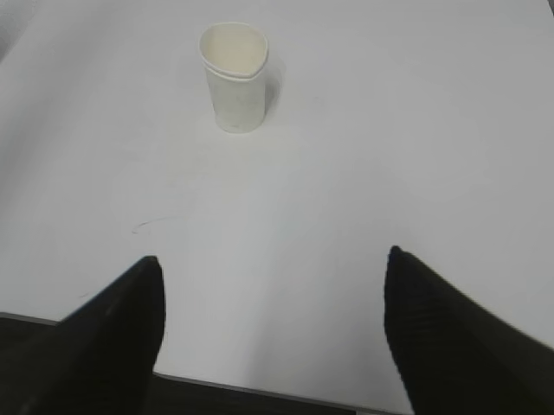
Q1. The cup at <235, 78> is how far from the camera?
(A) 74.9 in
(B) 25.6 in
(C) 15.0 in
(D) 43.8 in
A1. (C)

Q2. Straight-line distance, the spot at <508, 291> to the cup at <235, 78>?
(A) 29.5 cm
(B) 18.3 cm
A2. (A)

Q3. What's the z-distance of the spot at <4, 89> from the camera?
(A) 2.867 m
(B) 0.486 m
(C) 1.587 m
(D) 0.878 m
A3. (B)

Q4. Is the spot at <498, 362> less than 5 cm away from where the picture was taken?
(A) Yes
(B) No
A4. (B)

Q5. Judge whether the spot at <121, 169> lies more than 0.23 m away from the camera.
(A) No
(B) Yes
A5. (B)

